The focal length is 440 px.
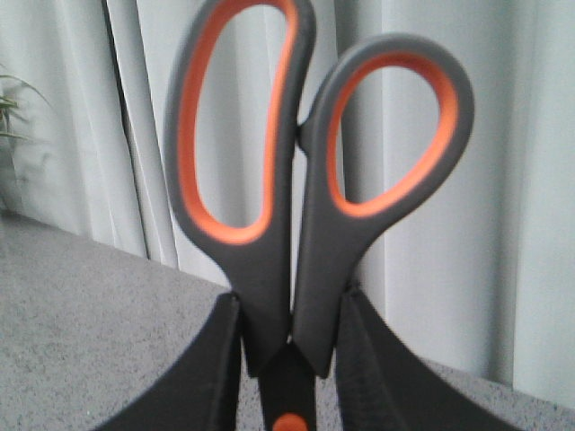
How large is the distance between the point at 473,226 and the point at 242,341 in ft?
1.087

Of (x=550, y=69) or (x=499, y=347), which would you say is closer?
(x=550, y=69)

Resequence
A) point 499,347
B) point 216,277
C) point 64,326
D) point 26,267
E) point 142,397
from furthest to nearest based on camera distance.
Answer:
1. point 26,267
2. point 216,277
3. point 64,326
4. point 499,347
5. point 142,397

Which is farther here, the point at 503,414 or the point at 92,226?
the point at 92,226

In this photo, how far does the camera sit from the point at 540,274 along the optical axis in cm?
34.8

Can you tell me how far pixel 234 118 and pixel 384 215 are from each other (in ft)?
1.395

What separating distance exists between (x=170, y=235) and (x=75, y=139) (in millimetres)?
217

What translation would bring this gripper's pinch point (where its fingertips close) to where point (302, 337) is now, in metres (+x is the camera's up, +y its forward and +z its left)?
(-0.006, 0.010, -0.003)

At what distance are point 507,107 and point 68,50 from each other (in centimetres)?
55.7

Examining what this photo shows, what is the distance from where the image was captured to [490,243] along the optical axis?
387mm

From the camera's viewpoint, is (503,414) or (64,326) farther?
(64,326)

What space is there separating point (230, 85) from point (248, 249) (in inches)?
16.84

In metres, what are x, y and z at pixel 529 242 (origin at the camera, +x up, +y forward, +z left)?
(-0.029, 0.349, -0.188)

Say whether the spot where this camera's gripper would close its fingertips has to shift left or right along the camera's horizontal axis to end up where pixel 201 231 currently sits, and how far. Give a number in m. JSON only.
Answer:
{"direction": "left", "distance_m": 0.025}

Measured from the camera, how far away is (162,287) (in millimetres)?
565

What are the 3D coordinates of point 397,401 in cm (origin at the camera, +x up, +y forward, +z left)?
(-2.9, 6.6, -1.6)

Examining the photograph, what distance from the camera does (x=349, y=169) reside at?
17.74 inches

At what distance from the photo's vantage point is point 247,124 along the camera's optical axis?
0.524m

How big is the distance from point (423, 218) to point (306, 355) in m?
0.299

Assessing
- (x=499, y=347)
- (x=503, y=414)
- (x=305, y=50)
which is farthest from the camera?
(x=499, y=347)

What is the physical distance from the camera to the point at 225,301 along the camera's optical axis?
107 mm

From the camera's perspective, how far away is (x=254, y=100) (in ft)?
1.660

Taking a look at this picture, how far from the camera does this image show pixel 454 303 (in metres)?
0.409

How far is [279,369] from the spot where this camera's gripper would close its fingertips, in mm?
19

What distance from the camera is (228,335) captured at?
3.51 inches

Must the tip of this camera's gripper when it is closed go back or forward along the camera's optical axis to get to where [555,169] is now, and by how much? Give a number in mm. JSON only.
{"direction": "forward", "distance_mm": 203}

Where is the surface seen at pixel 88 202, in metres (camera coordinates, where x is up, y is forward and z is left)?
(0.006, 0.709, 0.324)
